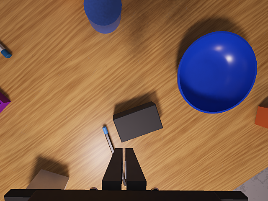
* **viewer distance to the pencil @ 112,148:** 26.9 cm.
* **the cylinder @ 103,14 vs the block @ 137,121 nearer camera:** The cylinder.
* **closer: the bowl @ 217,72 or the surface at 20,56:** The surface at 20,56.
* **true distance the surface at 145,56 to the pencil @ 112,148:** 18.2 cm.
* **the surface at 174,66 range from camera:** 26.5 cm.
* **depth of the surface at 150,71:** 26.1 cm.
